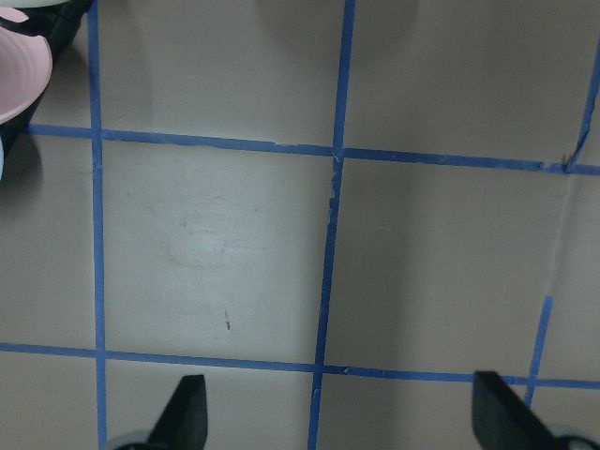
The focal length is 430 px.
**Question:** If you measured straight from the point at (269, 306) to the point at (202, 83) with a ruler, what would you get?
A: 50 cm B: 106 cm C: 24 cm
**Answer:** C: 24 cm

**Question:** What distance separates the point at (162, 292) from the camera?
A: 23 cm B: 67 cm C: 33 cm D: 47 cm
**Answer:** D: 47 cm

**Question:** Please estimate how far the point at (162, 292) lies from the point at (80, 153).
A: 29 cm B: 16 cm
**Answer:** B: 16 cm

**Question:** Work out how far the point at (262, 164) is from the point at (478, 87).
A: 37 cm B: 22 cm
**Answer:** B: 22 cm

**Question:** camera to the point at (80, 153) distance pls
A: 158 cm B: 83 cm C: 43 cm
**Answer:** C: 43 cm

